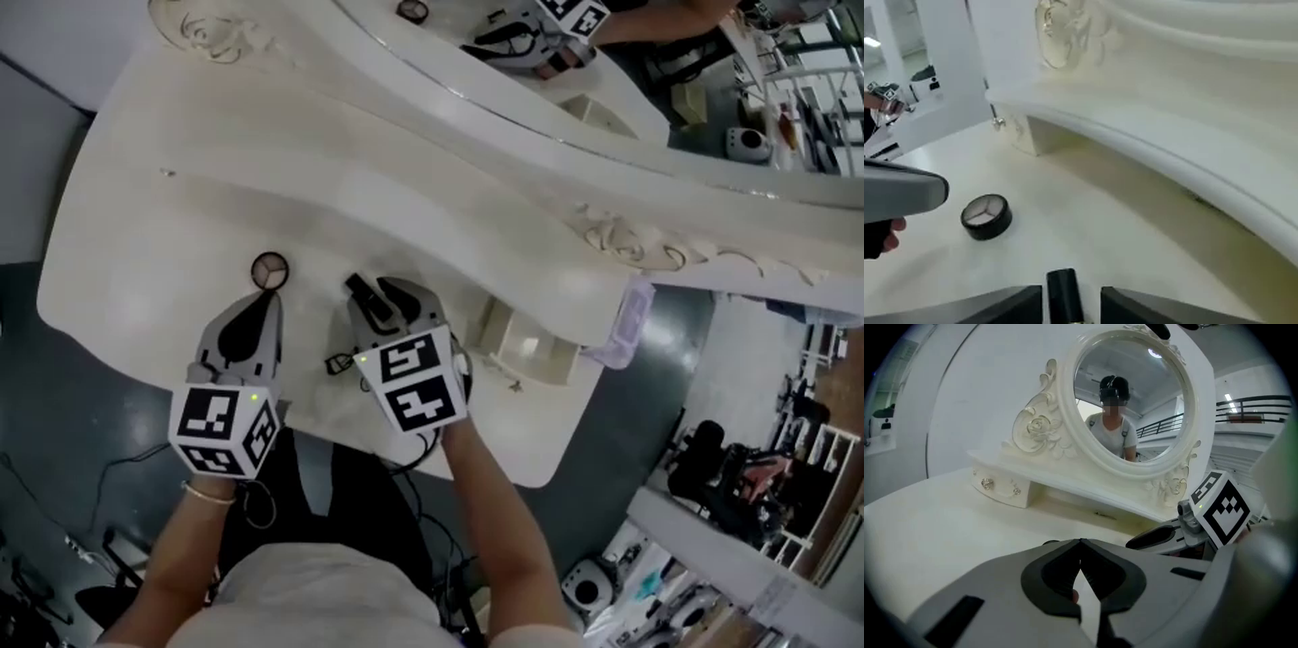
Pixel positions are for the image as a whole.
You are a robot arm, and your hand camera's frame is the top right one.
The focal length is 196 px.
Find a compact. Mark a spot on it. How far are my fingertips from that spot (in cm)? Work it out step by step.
Where the fingertips would meet: at (1060, 284), depth: about 10.7 cm
Compact: at (985, 215), depth: about 17.9 cm
Ahead = object depth - fingertip depth = 17.9 - 10.7 = 7.2 cm
Right of the fingertips: about -7.6 cm
Down from the fingertips: about -3.1 cm
Distance = sqrt(ahead^2 + right^2 + down^2) = sqrt(7.2^2 + (-7.6)^2 + (-3.1)^2) = 10.9 cm
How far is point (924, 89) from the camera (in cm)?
192.9
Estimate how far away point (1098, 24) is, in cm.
20.4
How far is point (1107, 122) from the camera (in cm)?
12.4
